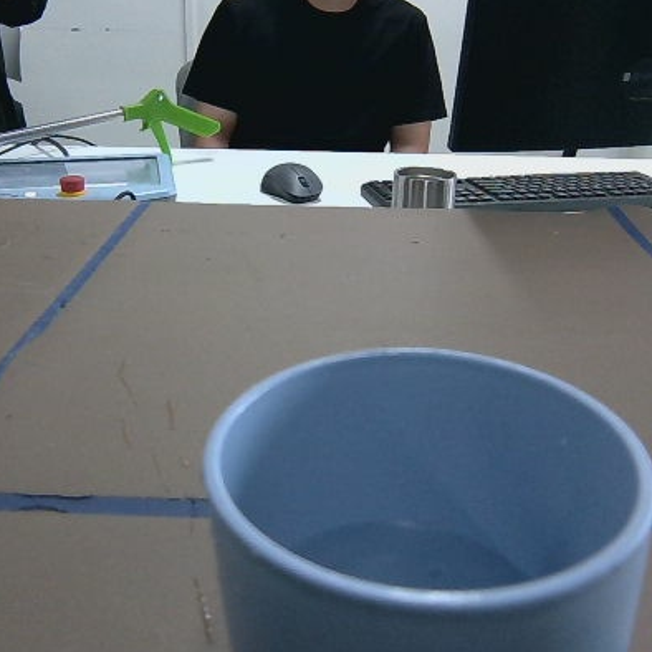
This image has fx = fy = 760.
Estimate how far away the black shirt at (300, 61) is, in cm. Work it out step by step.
Actual size ≈ 48.9 cm
Edge pixels: (196, 61), (436, 61)
Size in the image = 436 − 196 = 240 px
Distance from the camera = focal length × actual size ÷ size in the image = 760 × 48.9 ÷ 240 = 154.8 cm
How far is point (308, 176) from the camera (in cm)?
105.3
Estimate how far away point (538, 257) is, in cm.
55.1
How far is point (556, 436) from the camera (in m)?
0.157
